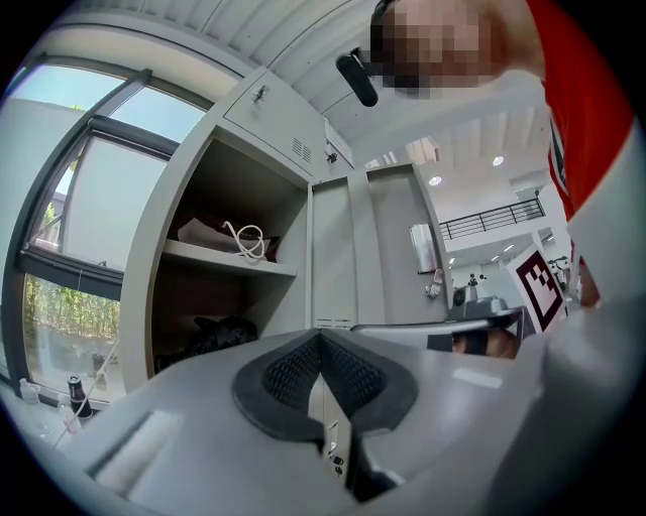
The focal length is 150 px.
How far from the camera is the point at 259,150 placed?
0.258 m

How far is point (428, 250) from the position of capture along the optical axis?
0.236m

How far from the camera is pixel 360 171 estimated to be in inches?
12.40

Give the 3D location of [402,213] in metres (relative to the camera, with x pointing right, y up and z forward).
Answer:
(0.160, 0.085, 0.274)

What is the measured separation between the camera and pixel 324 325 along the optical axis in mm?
278

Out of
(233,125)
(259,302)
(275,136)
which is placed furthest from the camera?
(259,302)

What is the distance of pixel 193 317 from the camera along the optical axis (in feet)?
1.306

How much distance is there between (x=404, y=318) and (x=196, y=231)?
0.455 meters

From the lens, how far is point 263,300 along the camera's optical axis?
430 mm

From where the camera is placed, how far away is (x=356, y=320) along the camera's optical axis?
0.831 feet

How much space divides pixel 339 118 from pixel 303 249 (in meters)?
1.789

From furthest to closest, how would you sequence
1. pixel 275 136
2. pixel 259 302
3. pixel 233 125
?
pixel 259 302, pixel 275 136, pixel 233 125

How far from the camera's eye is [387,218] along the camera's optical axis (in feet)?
0.931

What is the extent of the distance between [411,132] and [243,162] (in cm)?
174.7

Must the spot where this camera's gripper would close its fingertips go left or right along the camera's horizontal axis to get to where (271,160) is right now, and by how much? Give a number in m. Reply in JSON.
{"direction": "left", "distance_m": 0.114}

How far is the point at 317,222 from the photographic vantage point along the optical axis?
34.2cm

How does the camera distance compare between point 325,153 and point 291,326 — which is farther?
point 325,153

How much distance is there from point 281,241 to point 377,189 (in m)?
0.281

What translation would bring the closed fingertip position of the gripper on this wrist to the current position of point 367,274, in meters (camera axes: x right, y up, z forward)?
(0.075, 0.020, 0.154)

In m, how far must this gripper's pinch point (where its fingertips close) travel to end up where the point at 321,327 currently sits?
0.189

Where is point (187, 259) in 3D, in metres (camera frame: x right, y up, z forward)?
(-0.226, -0.006, 0.209)

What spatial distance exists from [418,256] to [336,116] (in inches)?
72.19

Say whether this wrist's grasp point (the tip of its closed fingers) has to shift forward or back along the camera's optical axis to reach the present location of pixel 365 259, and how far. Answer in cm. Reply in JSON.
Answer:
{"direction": "forward", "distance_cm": 16.1}

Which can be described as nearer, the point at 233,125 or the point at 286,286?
the point at 233,125

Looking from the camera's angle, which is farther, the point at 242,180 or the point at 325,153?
the point at 325,153

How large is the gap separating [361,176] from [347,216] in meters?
0.099

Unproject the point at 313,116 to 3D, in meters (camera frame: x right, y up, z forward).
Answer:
(-0.029, 0.519, 0.446)
